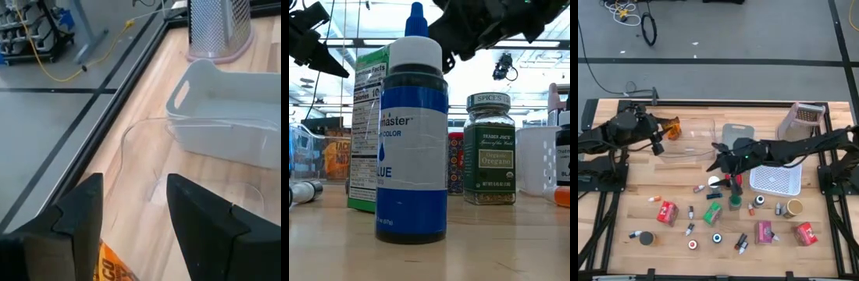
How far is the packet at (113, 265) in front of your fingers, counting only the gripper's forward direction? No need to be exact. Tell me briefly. 69 mm.
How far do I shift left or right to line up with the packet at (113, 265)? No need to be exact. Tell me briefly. Close to 11 mm to the left.
